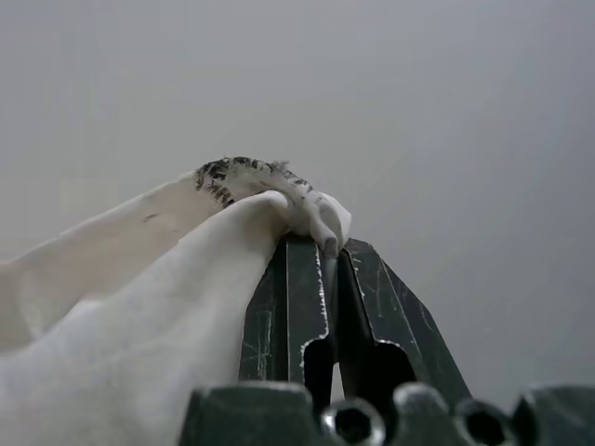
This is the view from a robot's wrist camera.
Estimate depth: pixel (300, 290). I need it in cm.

about 6.7 centimeters

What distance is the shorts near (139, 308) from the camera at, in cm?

about 7.6 centimeters

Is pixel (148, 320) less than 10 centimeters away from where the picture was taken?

yep

